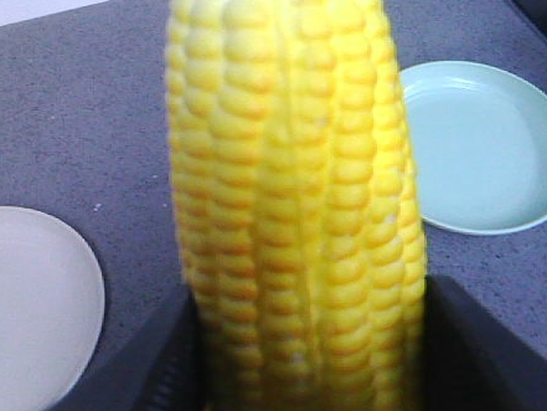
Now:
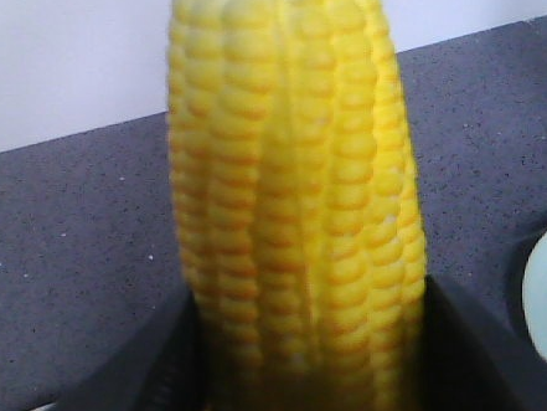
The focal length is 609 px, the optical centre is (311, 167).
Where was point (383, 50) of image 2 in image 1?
moved
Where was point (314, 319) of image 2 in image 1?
moved
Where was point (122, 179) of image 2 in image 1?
[29, 58]
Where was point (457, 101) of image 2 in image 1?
out of view
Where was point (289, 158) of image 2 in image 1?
moved
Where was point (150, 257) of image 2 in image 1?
[51, 115]
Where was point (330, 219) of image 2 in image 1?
moved
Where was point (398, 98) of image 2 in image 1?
moved
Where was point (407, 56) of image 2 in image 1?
out of view
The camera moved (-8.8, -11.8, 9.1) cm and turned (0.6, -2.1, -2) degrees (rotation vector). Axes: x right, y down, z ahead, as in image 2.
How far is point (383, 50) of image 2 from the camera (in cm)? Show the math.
Match in image 1: it moved, so can't triangulate
Estimated depth ≈ 9.4 cm
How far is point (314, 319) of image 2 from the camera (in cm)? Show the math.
Match in image 1: it moved, so can't triangulate
Estimated depth ≈ 9.4 cm
